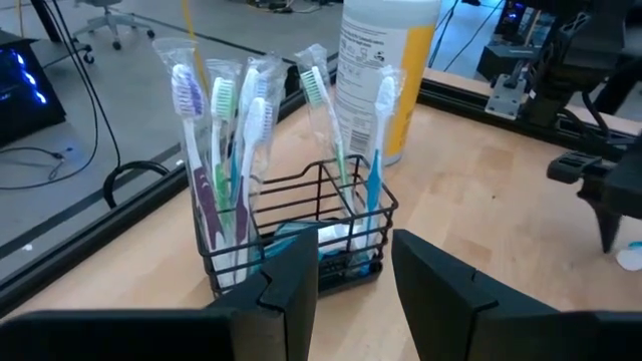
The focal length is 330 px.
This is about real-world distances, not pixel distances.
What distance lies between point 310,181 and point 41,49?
2.984m

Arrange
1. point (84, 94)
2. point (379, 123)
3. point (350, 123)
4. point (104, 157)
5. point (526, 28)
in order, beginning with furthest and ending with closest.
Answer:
point (526, 28) → point (84, 94) → point (104, 157) → point (350, 123) → point (379, 123)

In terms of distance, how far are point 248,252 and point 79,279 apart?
0.610ft

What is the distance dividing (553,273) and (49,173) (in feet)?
6.756

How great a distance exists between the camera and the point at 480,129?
0.539 meters

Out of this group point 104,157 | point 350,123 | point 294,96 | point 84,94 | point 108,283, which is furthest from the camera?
point 84,94

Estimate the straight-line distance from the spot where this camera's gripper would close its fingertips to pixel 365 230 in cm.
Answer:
16.2

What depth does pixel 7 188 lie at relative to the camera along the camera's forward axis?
1.526m

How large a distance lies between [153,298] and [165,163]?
1.589 metres

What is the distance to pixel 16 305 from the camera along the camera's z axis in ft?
0.909

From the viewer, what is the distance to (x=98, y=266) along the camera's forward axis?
12.24 inches

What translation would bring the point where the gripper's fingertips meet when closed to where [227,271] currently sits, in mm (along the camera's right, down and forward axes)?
(-79, 44, 123)

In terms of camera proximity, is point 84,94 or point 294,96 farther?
point 84,94

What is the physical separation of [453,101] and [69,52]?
2.949 m

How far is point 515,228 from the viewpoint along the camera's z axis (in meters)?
0.378

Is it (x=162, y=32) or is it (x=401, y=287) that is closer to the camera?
(x=401, y=287)

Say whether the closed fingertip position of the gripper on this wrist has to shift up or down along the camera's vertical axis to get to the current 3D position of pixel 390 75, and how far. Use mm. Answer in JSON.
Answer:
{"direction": "up", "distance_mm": 96}

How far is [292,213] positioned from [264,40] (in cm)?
309.0

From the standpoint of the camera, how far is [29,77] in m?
1.771

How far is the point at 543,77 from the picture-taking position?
0.487 metres

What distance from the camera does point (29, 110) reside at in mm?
1820

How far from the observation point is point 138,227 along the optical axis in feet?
1.146

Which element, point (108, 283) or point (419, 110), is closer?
point (108, 283)

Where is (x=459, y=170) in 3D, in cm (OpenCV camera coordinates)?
(19.1, -1.8, 45.5)

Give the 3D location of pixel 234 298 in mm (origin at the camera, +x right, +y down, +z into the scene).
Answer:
(-17, 22, 63)

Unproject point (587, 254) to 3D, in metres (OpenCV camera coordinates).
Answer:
(0.290, 0.078, 0.354)

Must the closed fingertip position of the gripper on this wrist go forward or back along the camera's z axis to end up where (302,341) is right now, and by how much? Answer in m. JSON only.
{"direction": "back", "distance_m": 0.032}
